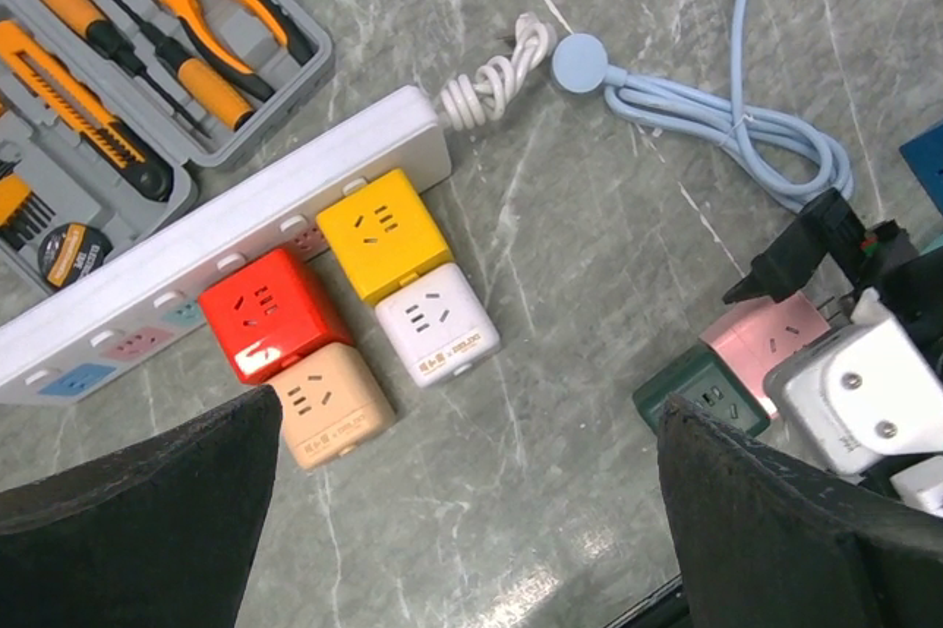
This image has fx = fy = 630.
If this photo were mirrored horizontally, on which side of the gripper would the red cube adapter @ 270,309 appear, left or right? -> Right
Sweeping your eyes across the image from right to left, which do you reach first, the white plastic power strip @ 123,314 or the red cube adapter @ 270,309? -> The red cube adapter
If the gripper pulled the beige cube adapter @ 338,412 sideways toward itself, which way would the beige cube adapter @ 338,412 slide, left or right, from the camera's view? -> Right
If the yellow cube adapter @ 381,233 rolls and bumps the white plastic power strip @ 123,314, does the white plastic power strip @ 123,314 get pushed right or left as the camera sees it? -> Left
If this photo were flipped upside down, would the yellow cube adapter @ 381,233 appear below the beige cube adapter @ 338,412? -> Yes
